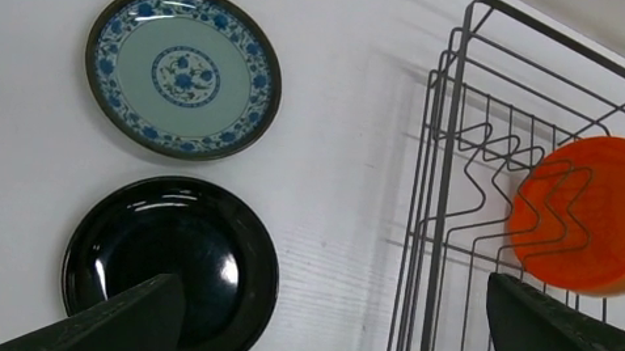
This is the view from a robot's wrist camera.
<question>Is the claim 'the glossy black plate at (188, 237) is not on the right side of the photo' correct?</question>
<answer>Yes</answer>
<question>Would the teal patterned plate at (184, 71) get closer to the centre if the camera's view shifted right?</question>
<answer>No</answer>
